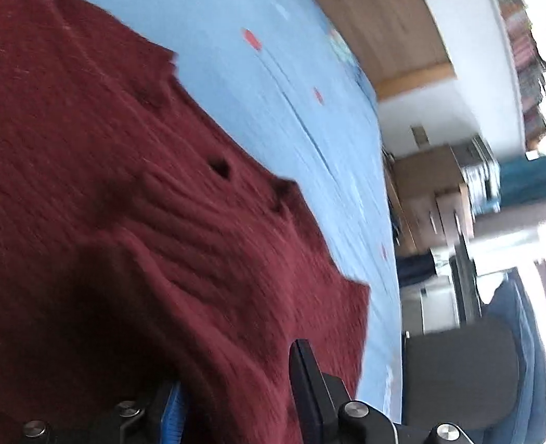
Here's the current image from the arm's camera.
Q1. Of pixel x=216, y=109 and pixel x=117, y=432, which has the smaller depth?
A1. Pixel x=117, y=432

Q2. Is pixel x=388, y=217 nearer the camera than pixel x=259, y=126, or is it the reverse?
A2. Pixel x=259, y=126

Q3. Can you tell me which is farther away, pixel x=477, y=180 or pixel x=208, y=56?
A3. Pixel x=477, y=180

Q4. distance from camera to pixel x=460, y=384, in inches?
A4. 36.0 inches

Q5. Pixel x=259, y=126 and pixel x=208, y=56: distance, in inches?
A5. 4.6 inches

